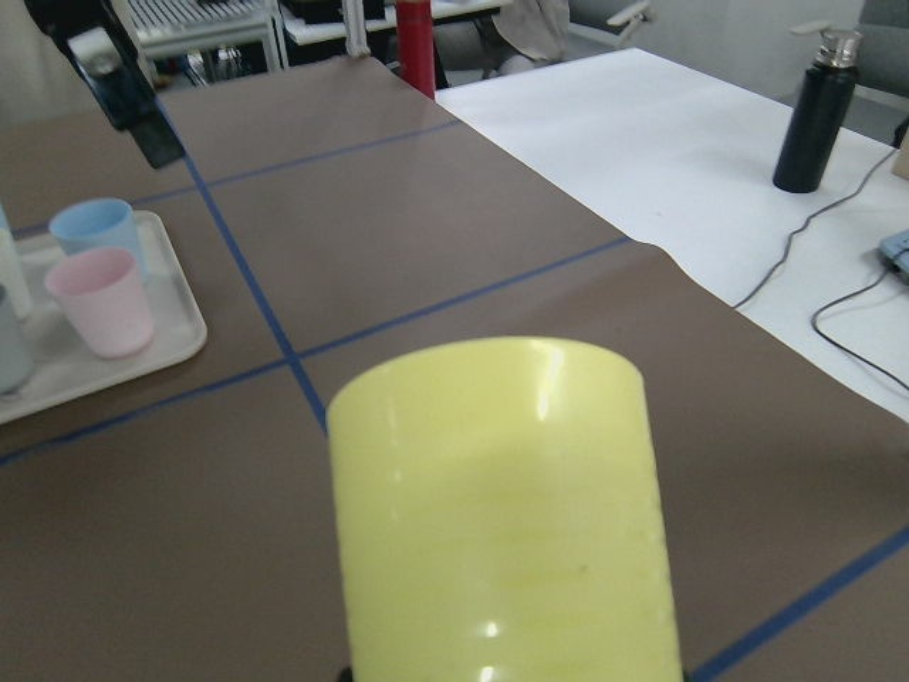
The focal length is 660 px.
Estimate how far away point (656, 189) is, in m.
1.04
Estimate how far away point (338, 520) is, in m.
0.12
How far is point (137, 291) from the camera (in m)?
0.59
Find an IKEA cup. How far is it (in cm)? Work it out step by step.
Position in the image: (93, 223)
Edges: (57, 214), (139, 241)
Span in the image = √((139 - 57)² + (241 - 214)²) = 86 px
Actual span ≈ 8.3 cm
Distance from the camera = focal length · actual span / span in the image = 660 · 8.3 / 86 = 63.7 cm
